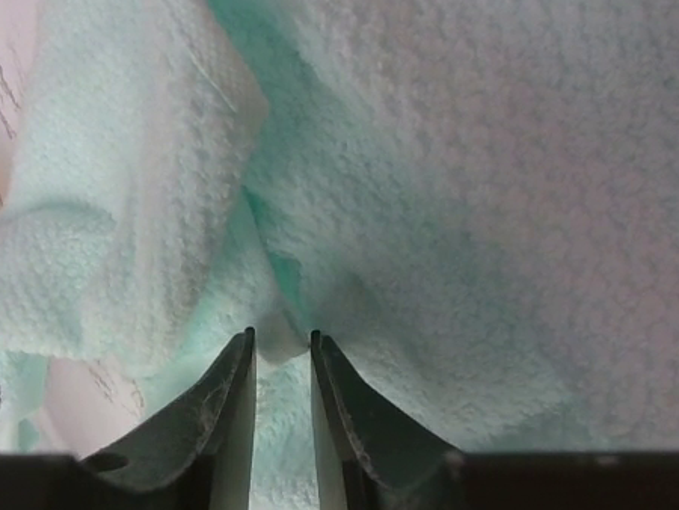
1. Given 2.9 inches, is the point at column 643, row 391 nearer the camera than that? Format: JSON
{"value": false}
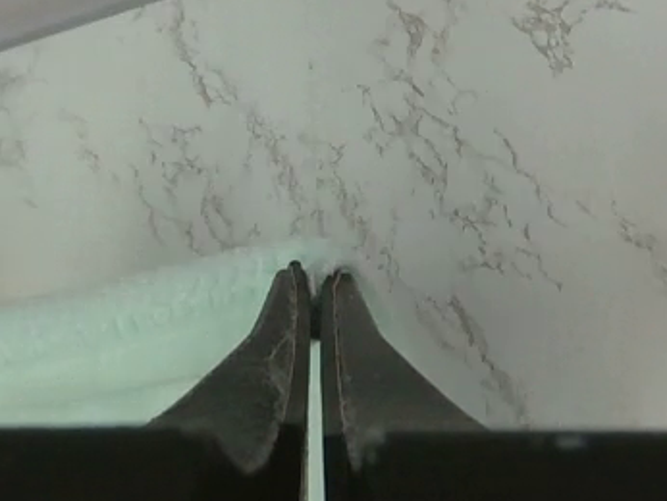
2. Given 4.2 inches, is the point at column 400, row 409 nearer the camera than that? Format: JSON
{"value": true}
